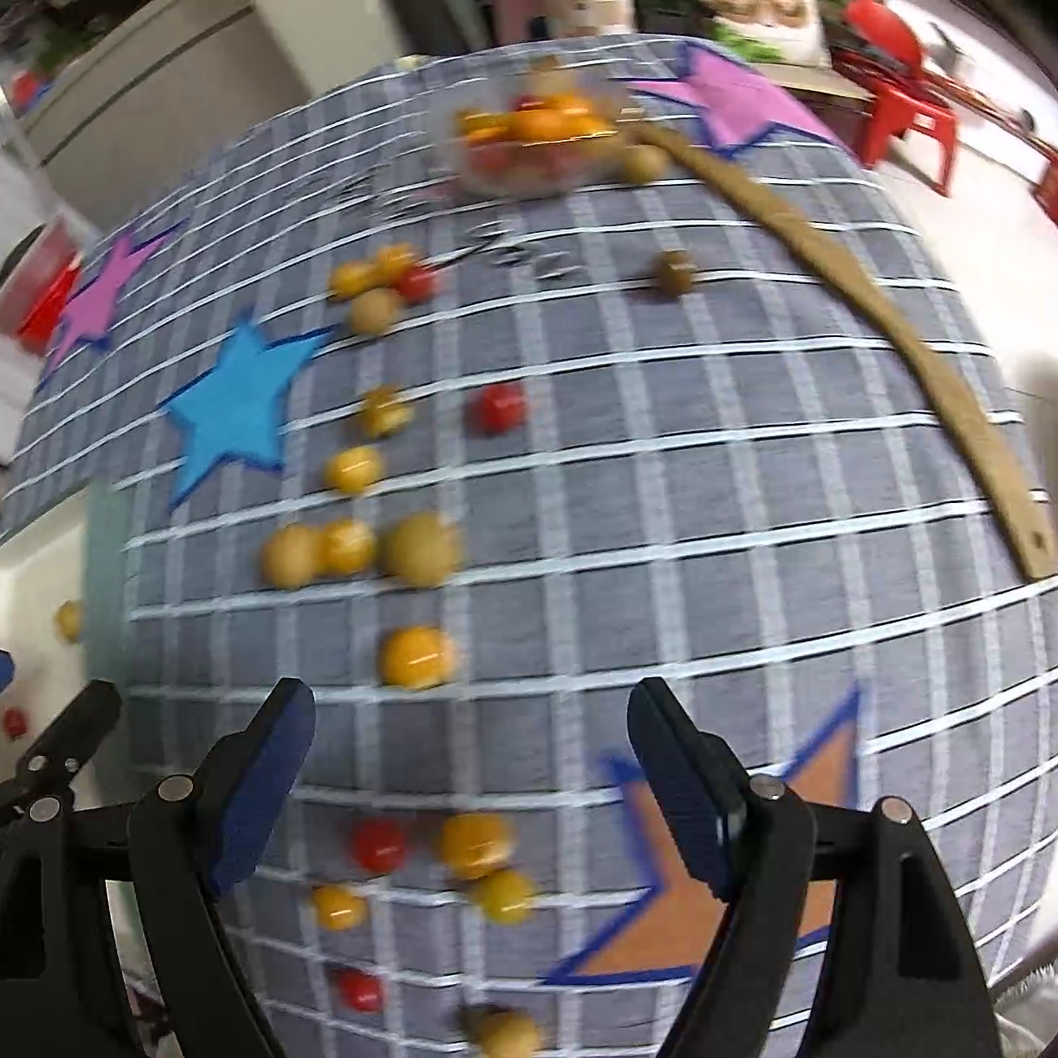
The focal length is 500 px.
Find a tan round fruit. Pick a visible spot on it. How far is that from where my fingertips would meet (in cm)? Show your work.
Where the fingertips would meet: pixel (474, 692), depth ≈ 12.9 cm
Tan round fruit: pixel (289, 556), depth ≈ 18.8 cm
Ahead = object depth − fingertip depth = 18.8 − 12.9 = 5.9 cm
Right of the fingertips ≈ -7.2 cm
Down from the fingertips ≈ -3.6 cm
Straight-line distance = √(ahead² + right² + down²) = √(5.9² + (-7.2)² + (-3.6)²) = 10.0 cm
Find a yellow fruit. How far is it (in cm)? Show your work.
Pixel: (416, 655)
Edges: (380, 657), (454, 657)
Apparent size = 454 − 380 = 74 px
Real size ≈ 2.6 cm
Distance = focal length × real size ÷ apparent size = 500 × 2.6 ÷ 74 = 17.6 cm
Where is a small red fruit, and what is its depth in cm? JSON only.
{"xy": [380, 842], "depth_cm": 16.0}
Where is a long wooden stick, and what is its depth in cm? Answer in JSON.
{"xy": [828, 255], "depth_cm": 17.0}
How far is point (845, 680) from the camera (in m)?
0.14
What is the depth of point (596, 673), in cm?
16.9
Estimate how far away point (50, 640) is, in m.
0.25
